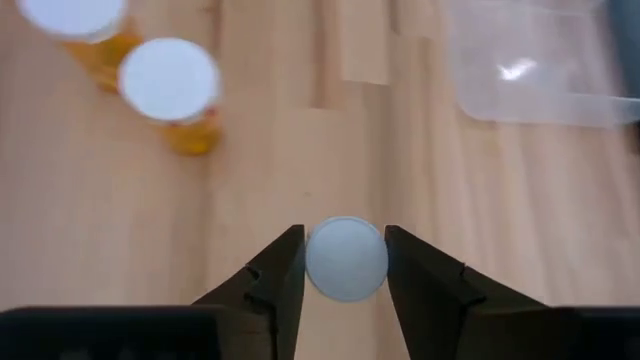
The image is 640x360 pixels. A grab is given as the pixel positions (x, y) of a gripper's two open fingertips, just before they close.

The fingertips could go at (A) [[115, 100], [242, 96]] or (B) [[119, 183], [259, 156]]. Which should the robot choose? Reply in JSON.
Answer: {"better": "A", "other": "slips"}

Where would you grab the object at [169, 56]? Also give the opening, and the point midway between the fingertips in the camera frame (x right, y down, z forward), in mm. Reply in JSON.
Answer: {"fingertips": [[121, 126], [236, 88]], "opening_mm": 67, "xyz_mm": [-79, -44, 186]}

